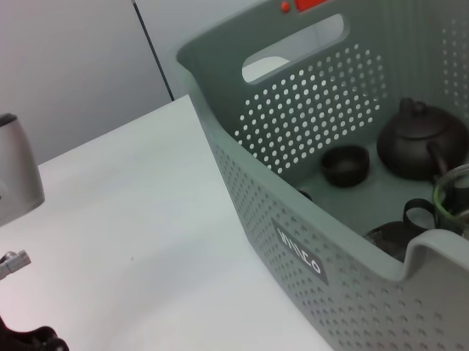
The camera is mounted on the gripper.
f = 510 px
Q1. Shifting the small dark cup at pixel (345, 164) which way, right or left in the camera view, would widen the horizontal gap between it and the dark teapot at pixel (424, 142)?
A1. left

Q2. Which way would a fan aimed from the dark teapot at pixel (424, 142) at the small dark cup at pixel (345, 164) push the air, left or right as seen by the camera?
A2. left

